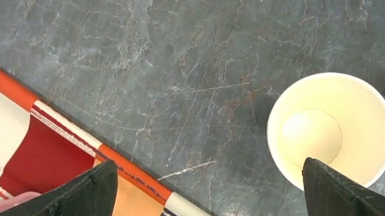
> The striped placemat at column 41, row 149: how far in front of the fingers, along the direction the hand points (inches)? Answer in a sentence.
Projected onto the approach axis, the distance from the fingertips to the striped placemat at column 41, row 149 comes to 5.7 inches.
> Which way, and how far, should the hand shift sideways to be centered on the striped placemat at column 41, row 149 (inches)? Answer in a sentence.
The off-center distance of the striped placemat at column 41, row 149 from the gripper centerline is 7.6 inches left.
